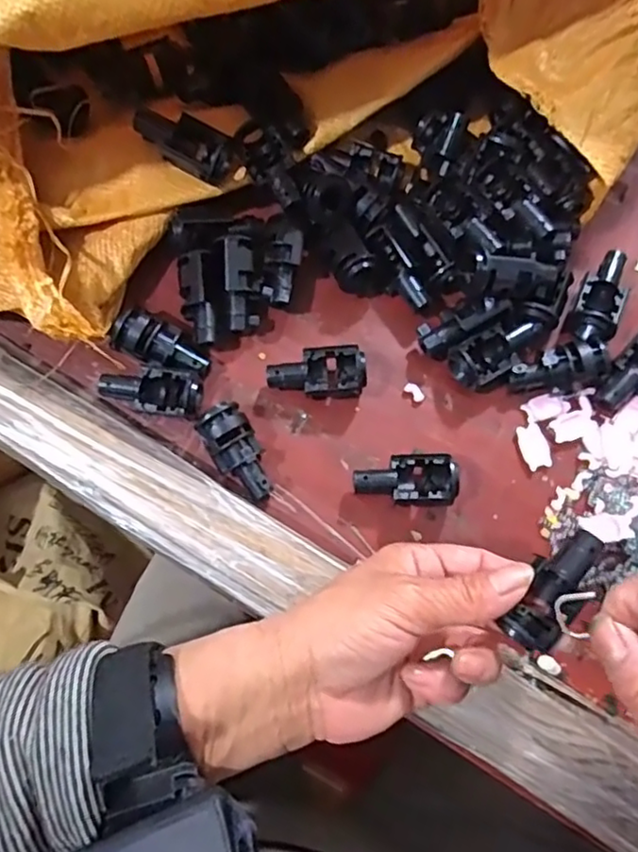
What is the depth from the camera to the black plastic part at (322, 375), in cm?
34.4
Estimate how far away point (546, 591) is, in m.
0.245
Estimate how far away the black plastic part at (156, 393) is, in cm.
33.8
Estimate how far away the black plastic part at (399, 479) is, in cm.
33.0
